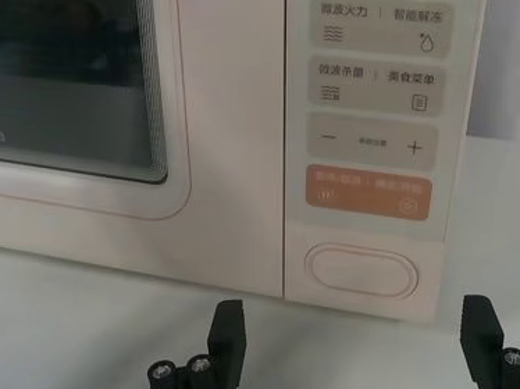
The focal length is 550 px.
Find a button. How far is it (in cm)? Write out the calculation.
Location: (363, 270)
Edge pixels: (304, 261), (417, 278)
Apparent span = sqrt((417 - 304)^2 + (278 - 261)^2) = 114 px
Real span ≈ 5.8 cm
Depth = focal length * real span / apparent span = 550 * 5.8 / 114 = 28.0 cm
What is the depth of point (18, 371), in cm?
26.6
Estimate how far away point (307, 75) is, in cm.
24.3
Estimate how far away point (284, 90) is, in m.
0.248
